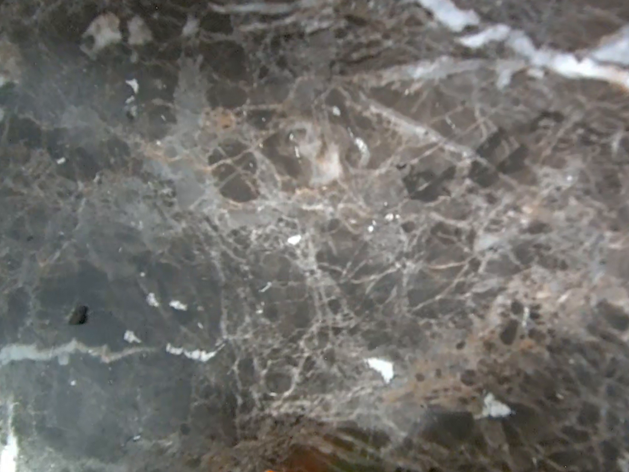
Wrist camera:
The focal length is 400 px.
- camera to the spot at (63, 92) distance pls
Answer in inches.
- 6.4 inches.
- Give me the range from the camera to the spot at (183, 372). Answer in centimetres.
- 12.6 centimetres.
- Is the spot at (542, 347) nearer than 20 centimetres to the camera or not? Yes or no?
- Yes.
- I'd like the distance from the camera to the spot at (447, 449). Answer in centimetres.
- 8.9 centimetres.
